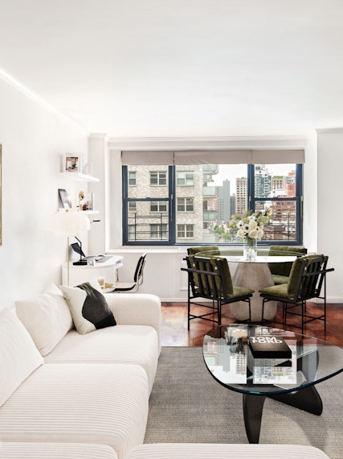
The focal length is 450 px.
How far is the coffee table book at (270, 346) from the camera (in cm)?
324.8
